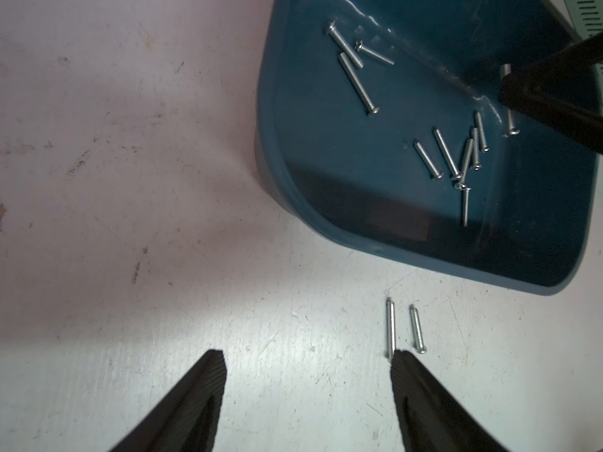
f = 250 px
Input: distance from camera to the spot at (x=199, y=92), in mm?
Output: 138mm.
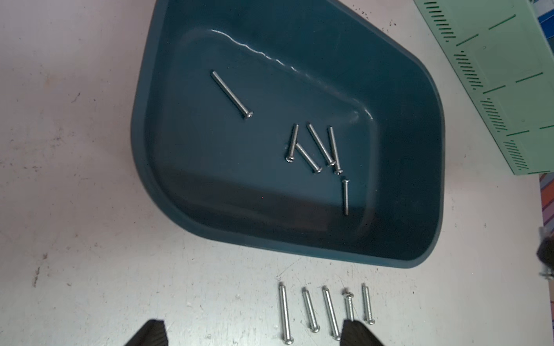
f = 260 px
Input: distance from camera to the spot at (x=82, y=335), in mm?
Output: 141mm.
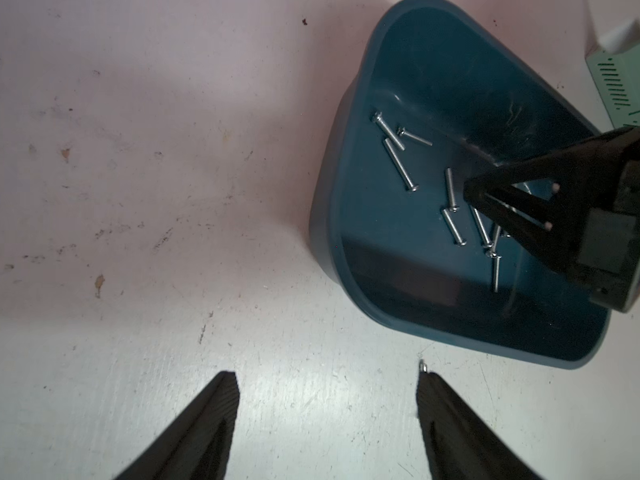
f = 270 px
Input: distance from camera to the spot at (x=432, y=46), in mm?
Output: 159mm.
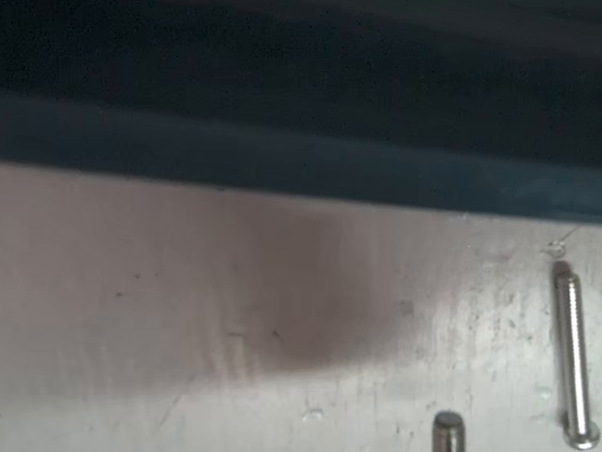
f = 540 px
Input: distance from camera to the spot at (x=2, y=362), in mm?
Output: 133mm.
